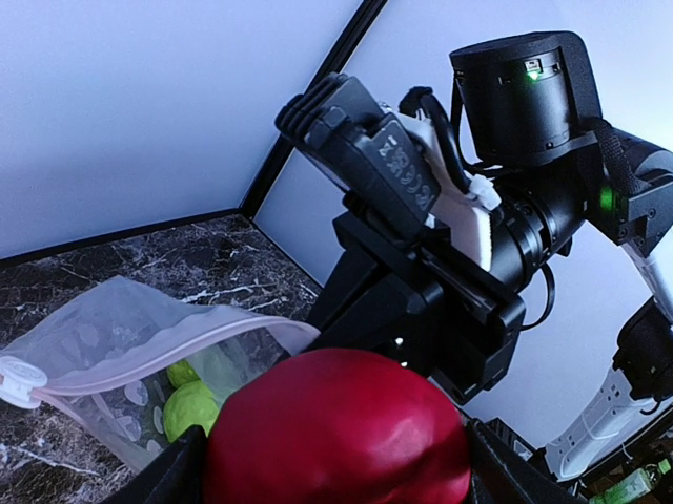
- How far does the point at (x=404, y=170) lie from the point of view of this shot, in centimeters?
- About 9.8 cm from the camera.
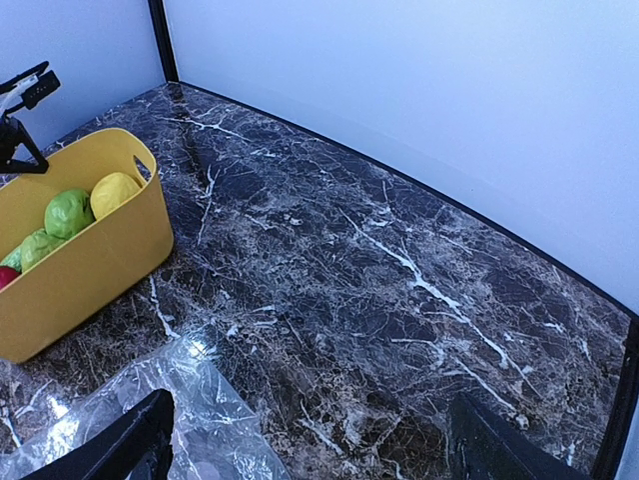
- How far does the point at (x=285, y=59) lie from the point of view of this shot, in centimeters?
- About 55.4 cm from the camera.
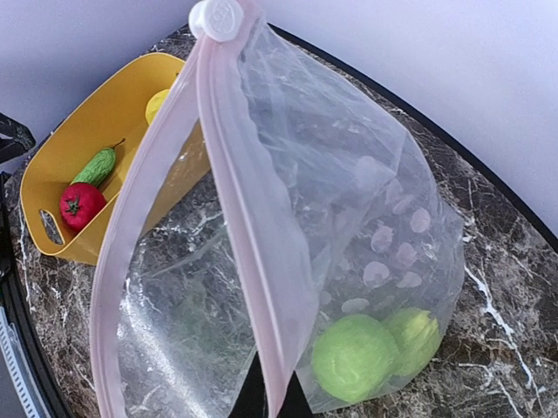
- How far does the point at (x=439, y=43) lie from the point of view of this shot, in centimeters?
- About 30.8 cm from the camera.
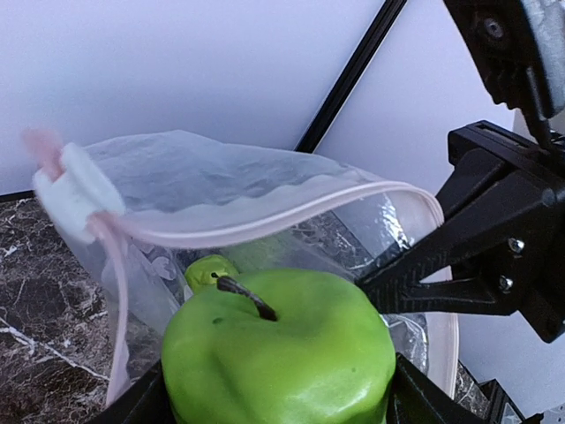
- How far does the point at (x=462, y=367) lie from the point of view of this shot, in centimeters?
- About 47.1 cm from the camera.
